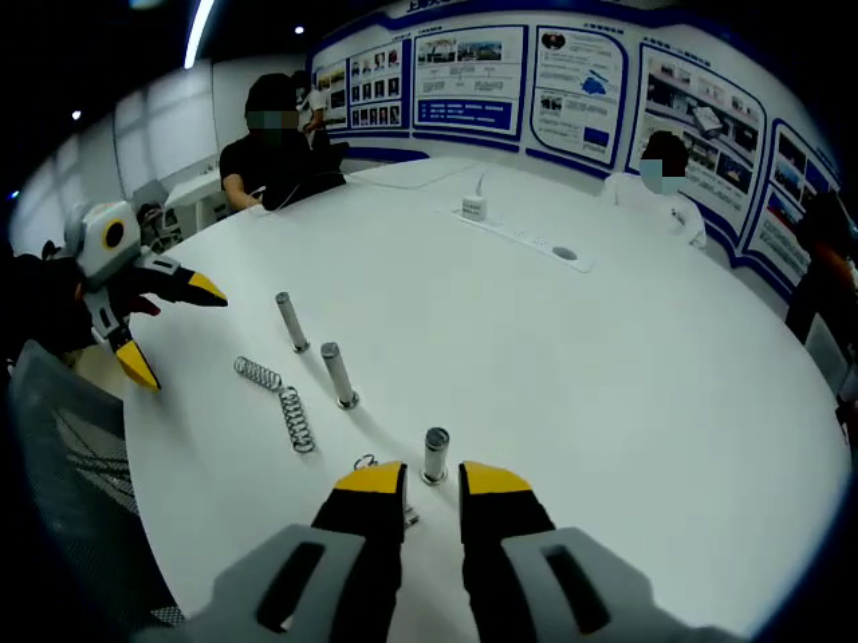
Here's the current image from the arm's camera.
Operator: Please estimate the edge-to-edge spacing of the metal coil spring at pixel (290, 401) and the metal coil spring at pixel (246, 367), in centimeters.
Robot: 1.2 centimetres.
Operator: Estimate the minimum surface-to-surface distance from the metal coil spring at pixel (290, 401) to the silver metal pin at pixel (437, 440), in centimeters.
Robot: 7.4 centimetres.
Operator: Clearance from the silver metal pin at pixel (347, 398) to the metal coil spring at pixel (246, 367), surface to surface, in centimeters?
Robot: 5.3 centimetres.
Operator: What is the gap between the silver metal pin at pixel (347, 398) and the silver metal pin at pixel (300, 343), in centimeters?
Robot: 6.4 centimetres.
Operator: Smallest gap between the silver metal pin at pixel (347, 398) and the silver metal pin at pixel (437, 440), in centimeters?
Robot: 6.9 centimetres.
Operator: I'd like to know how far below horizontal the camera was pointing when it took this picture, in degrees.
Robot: 42°.
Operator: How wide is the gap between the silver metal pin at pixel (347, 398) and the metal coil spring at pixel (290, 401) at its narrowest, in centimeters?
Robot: 2.6 centimetres.
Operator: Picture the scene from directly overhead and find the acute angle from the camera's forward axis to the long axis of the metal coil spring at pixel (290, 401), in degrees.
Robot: 32°.
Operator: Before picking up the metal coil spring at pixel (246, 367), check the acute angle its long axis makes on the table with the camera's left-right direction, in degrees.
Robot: 18°.
